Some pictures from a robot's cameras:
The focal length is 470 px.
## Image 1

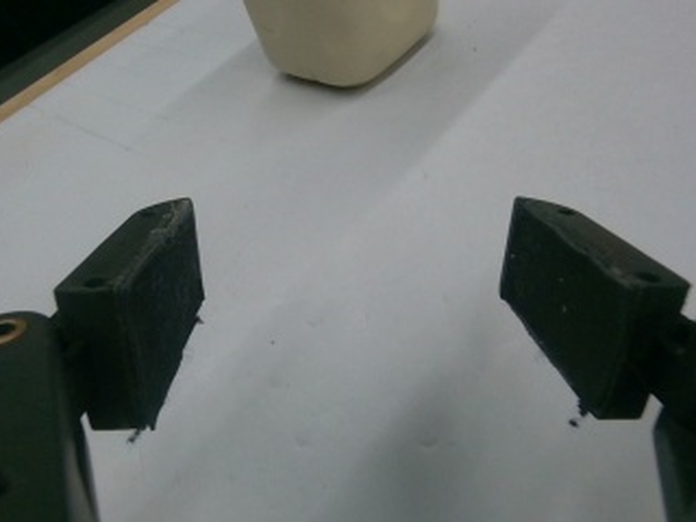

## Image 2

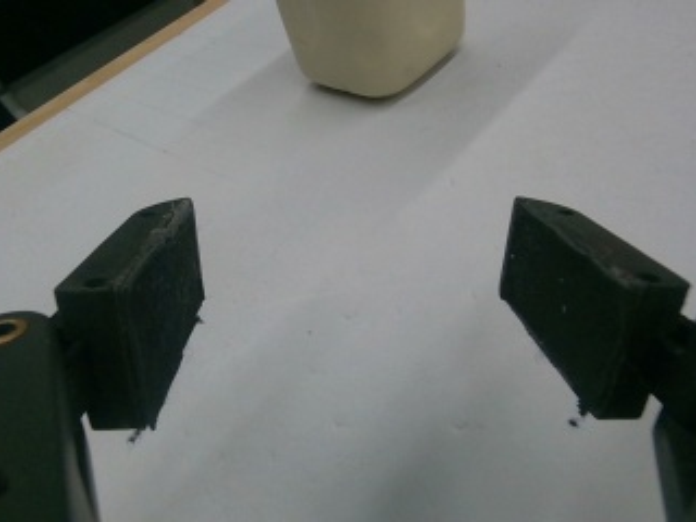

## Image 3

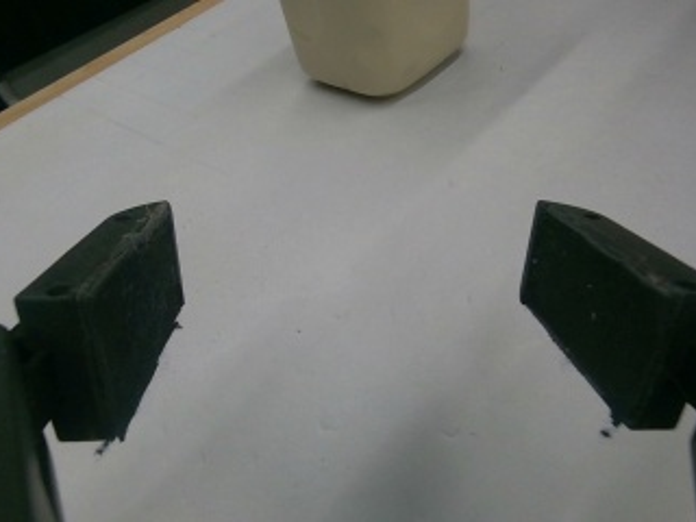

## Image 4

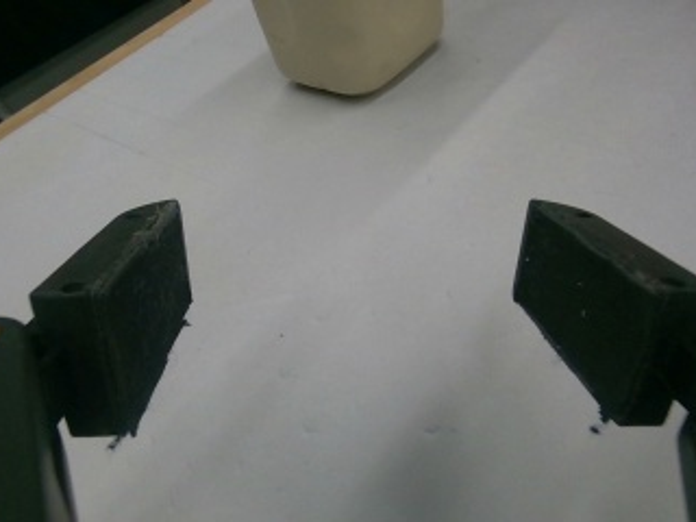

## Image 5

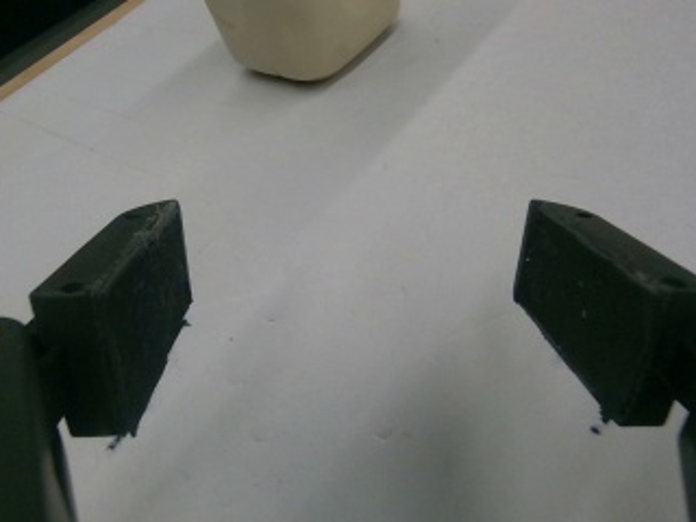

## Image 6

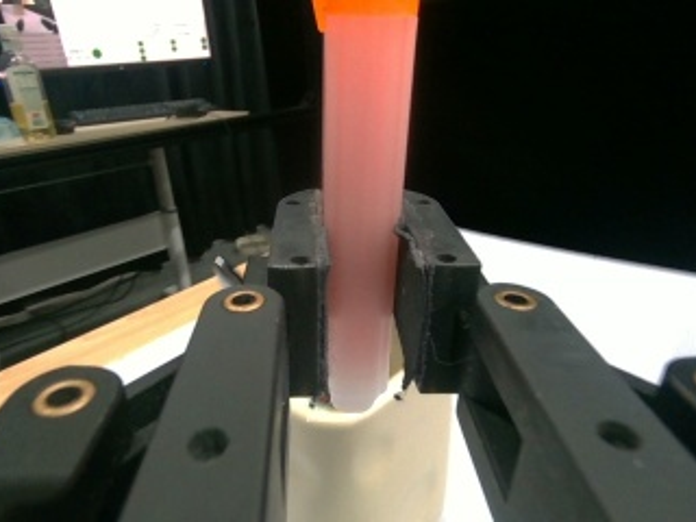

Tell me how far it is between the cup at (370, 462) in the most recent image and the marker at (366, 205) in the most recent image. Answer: About 10.4 cm.
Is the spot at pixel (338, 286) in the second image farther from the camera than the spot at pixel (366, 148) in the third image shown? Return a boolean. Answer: False
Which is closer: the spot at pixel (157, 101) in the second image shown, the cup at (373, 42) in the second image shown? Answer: The cup at (373, 42) in the second image shown.
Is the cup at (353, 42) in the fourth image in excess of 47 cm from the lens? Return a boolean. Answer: False
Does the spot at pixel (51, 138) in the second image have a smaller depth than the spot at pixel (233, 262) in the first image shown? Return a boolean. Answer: False
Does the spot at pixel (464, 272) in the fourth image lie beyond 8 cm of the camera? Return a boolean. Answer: True
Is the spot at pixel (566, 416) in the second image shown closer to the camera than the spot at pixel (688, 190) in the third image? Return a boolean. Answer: True
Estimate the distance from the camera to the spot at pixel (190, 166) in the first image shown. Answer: About 24.0 cm.
